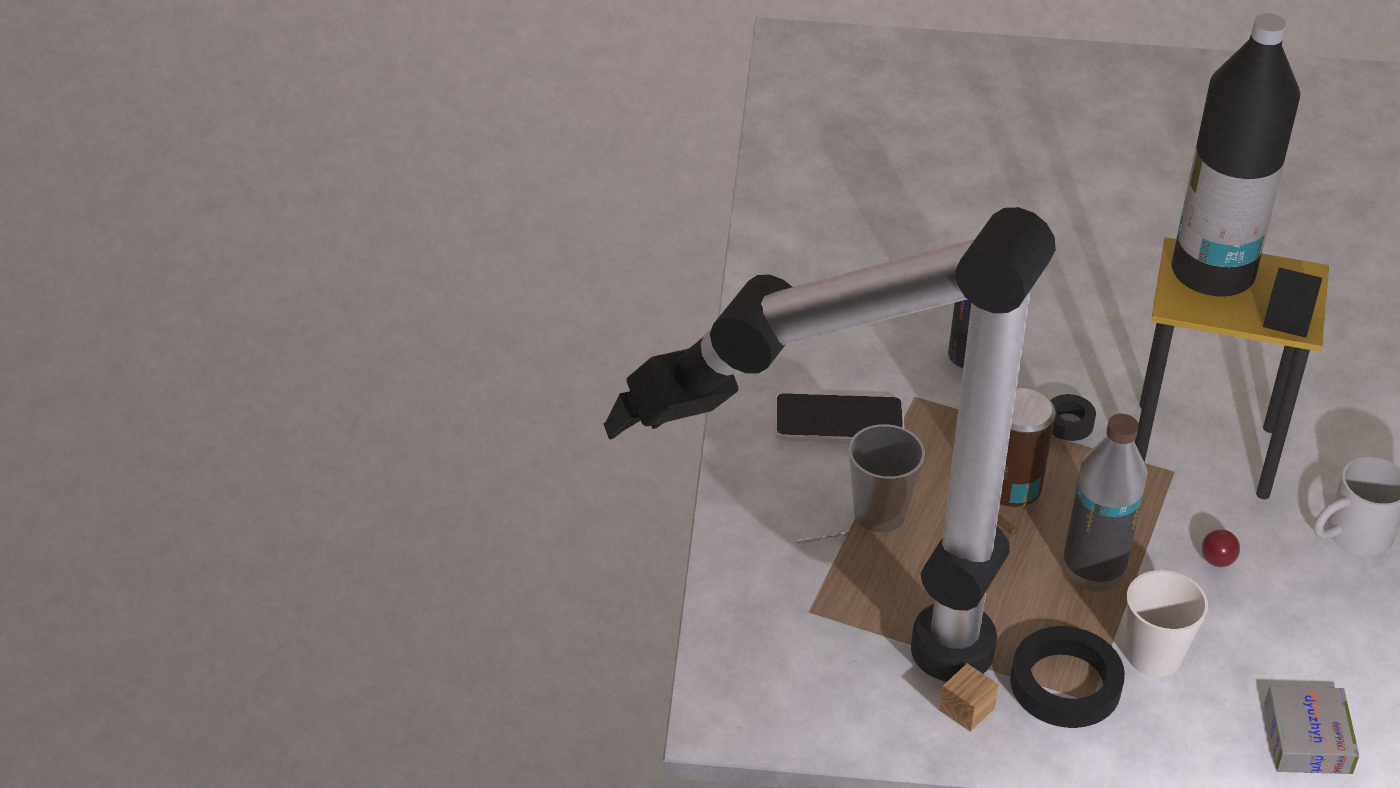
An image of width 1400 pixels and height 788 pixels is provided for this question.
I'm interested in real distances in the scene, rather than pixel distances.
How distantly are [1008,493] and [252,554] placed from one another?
5.032 feet

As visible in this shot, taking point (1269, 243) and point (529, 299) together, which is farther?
point (529, 299)

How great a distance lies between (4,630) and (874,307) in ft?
6.317

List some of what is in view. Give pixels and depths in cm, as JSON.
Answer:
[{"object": "cup", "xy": [1162, 620], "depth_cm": 241.3}, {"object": "mug", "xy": [1364, 507], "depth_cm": 247.1}]

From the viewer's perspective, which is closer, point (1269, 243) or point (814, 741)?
point (814, 741)

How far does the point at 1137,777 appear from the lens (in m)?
2.298

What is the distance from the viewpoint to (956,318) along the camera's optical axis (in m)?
2.668

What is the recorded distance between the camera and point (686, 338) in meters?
4.048

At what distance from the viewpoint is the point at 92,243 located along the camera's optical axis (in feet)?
13.750

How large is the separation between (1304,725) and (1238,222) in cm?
50.2

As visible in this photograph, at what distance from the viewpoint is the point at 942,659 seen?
2.356 meters

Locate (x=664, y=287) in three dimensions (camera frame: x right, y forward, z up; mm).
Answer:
(-62, 4142, 186)

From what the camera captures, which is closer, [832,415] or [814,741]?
[814,741]

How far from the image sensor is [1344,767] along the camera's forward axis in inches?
90.52

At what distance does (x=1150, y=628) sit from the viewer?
2329 millimetres

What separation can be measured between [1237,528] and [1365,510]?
138 mm

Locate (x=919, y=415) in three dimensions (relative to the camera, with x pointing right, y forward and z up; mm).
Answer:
(245, 2652, -24)

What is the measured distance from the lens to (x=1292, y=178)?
9.759 feet
